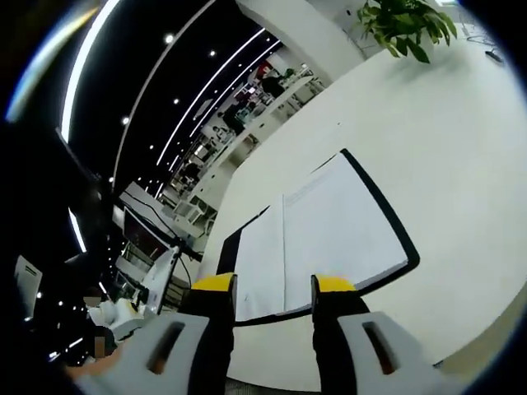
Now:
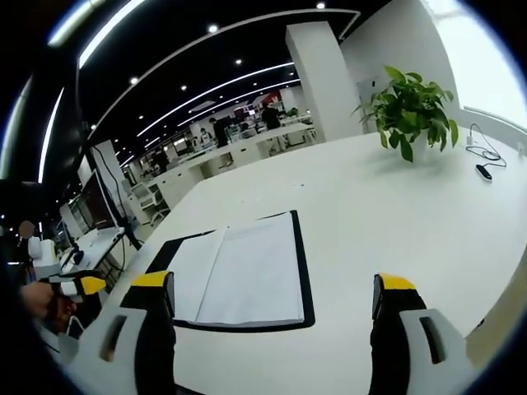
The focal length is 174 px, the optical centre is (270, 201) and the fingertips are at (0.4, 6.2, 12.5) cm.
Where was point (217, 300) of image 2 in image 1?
[302, 277]
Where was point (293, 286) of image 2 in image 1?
[381, 224]
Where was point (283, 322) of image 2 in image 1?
[386, 273]
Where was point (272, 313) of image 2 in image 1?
[370, 266]
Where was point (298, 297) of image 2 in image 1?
[392, 236]
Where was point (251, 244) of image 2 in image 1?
[315, 200]
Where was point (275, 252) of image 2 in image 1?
[345, 196]
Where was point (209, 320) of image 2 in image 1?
[300, 304]
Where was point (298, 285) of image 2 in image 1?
[386, 222]
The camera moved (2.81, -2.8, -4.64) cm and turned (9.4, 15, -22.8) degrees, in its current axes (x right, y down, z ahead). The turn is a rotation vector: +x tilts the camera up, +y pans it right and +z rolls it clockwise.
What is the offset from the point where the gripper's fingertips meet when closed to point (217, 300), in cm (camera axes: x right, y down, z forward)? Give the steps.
Same point in image 1: (302, 277)
Lens distortion: too large to triangulate
Depth by eye ≈ 27.0 cm
Right of the camera ≈ -9.5 cm
Down from the camera ≈ 18.0 cm
Offset = (right, down, depth) - fingertips = (-9.5, 18.0, 27.0) - (0.4, 6.2, 12.5) = (-9.9, 11.8, 14.5) cm
Would the fingertips close on that exact spot? no
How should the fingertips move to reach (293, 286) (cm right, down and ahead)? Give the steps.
Same point in image 1: (381, 224)
Lens distortion: too large to triangulate
Depth by eye ≈ 25.6 cm
Right of the camera ≈ 3.8 cm
Down from the camera ≈ 13.7 cm
Offset = (right, down, depth) - fingertips = (3.8, 13.7, 25.6) - (0.4, 6.2, 12.5) = (3.4, 7.5, 13.1) cm
Would the fingertips close on that exact spot? no
